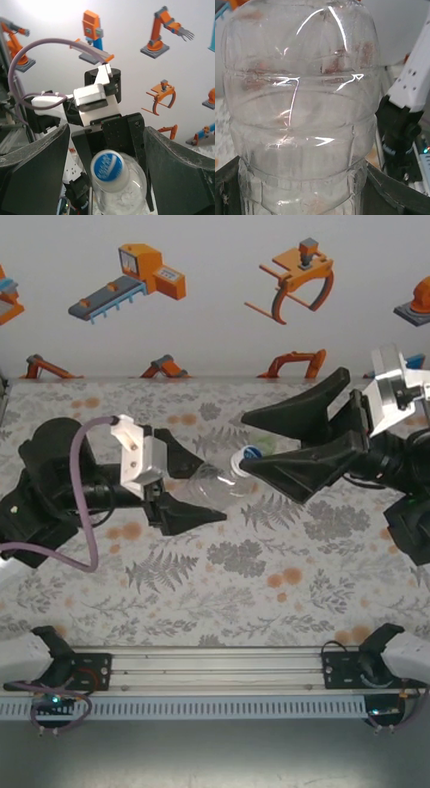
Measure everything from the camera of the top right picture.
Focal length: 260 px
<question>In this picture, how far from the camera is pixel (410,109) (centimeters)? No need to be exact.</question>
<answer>That's 49 centimeters.</answer>
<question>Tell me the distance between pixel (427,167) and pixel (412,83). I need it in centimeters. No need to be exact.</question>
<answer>~21 centimeters</answer>
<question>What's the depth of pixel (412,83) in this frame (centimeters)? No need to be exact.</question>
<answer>It's roughly 49 centimeters from the lens.</answer>
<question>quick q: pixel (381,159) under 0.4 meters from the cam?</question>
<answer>no</answer>
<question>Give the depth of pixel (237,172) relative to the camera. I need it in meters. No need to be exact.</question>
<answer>Its depth is about 0.10 meters.</answer>
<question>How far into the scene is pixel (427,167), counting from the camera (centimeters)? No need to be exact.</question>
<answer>That's 58 centimeters.</answer>
